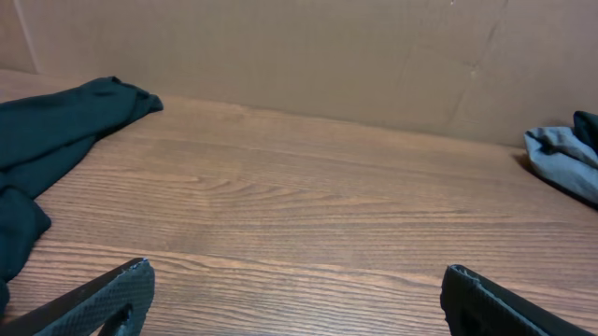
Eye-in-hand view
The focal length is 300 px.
To be in line with the black garment at (52,124), the fingertips should slide 12.3 inches to the left.
The gripper's remaining advance to be level with the black garment at (52,124) is 11.6 inches.
